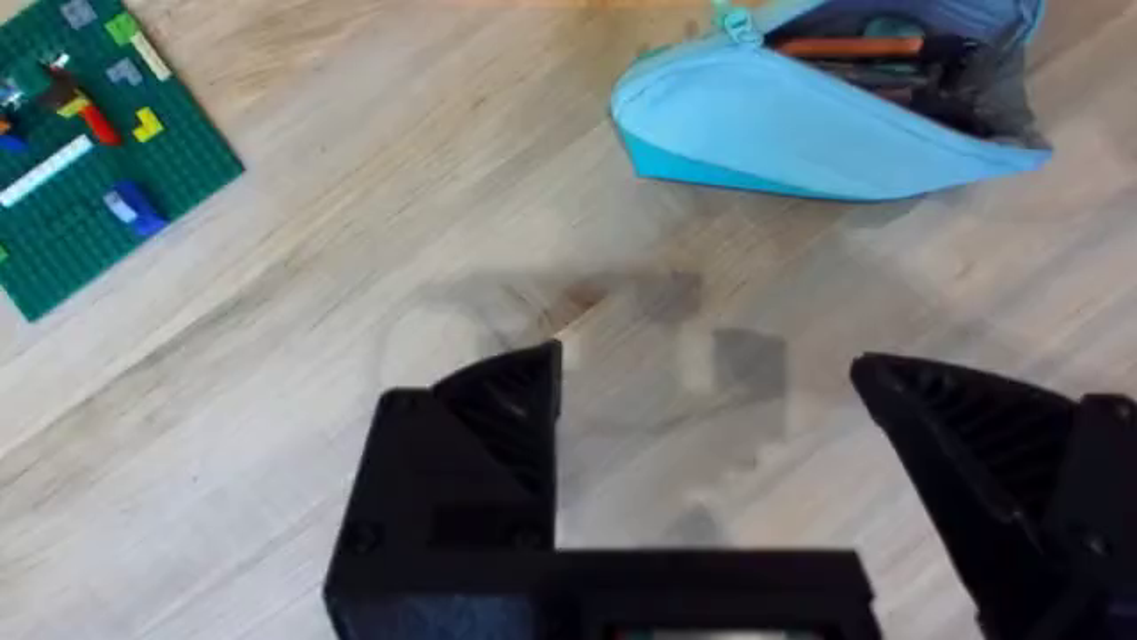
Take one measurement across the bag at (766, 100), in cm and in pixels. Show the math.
Actual span ~ 24.4 cm
Edge pixels: (612, 100), (1025, 100)
Span in the image = 1025 - 612 = 413 px
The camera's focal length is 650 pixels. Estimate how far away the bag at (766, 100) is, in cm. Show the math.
Depth = focal length * actual span / span in the image = 650 * 24.4 / 413 = 38.4 cm
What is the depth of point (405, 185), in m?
0.407
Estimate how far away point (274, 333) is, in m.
0.401
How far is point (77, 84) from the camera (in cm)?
40.3
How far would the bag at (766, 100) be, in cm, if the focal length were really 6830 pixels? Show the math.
Depth = focal length * actual span / span in the image = 6830 * 24.4 / 413 = 403.5 cm
